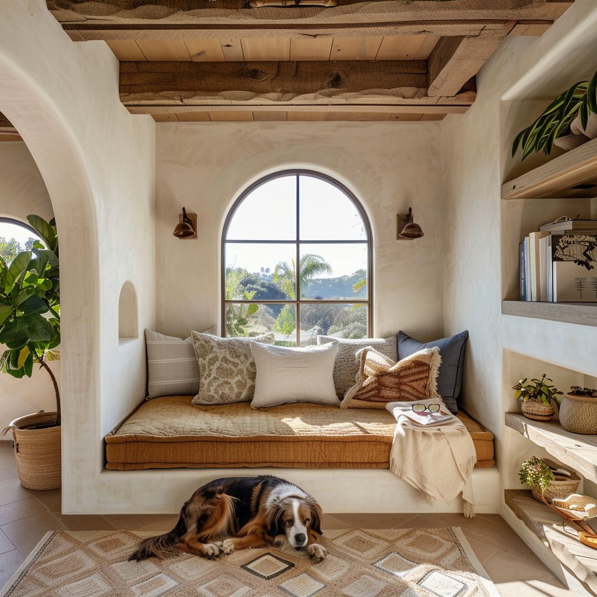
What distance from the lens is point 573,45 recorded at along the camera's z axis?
1938 millimetres

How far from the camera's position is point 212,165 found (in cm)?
365

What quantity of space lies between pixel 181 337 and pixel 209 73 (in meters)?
1.93

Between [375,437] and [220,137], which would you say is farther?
[220,137]

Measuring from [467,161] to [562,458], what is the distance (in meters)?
1.90

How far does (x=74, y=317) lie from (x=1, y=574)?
4.00 ft

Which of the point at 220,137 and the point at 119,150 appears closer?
the point at 119,150

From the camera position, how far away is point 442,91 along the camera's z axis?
2.76m

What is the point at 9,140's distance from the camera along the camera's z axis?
376cm

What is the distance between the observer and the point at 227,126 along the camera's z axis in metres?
3.65

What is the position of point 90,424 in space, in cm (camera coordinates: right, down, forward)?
(-114, 70, 254)

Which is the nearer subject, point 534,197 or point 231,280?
point 534,197

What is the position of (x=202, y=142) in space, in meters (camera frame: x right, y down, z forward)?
(-0.76, -1.23, 3.65)

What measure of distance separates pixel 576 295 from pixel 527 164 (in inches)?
31.7

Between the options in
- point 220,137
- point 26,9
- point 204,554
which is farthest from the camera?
point 220,137

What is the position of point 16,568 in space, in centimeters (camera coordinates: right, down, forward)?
(-128, 122, 209)

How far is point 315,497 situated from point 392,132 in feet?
8.95

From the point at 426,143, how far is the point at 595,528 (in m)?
2.77

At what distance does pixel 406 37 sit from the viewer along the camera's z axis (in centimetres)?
253

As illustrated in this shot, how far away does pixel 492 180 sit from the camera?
2.61 metres

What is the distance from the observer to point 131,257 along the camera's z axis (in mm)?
3096

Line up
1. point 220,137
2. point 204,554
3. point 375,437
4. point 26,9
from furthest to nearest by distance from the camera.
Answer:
point 220,137, point 375,437, point 204,554, point 26,9

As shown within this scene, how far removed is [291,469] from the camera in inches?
103
